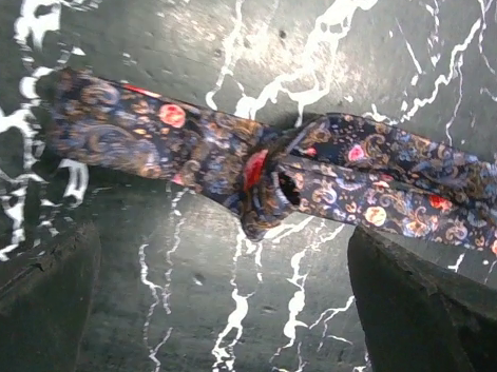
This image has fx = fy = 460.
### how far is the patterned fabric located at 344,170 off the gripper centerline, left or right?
To be in line with the patterned fabric located at 344,170, the fingertips should slide 0.065 metres to the right.

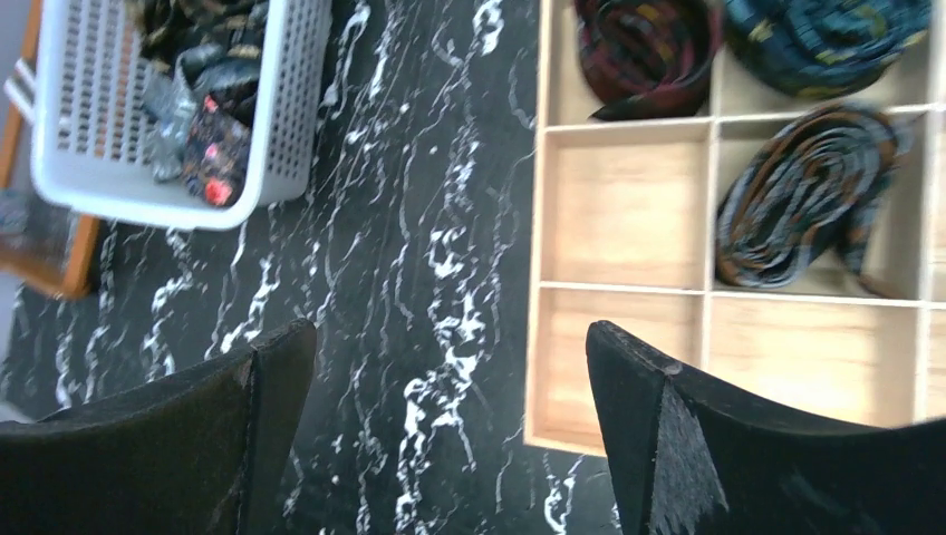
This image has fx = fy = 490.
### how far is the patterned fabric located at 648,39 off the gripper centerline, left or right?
To be in line with the patterned fabric located at 648,39, the fingertips should slide 0.120 metres to the right.

